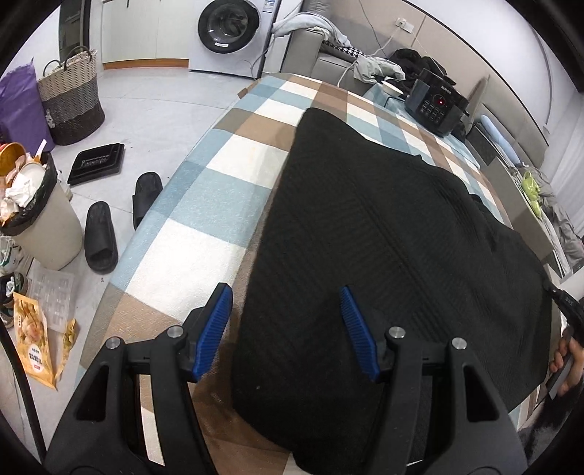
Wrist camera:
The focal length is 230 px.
Need to know the nearer one: the surface at (269, 53) or the surface at (274, 87).

the surface at (274, 87)

So how far is the surface at (367, 231) from the surface at (238, 180)?

121mm

What distance separates the surface at (238, 180) from the camera?

198mm

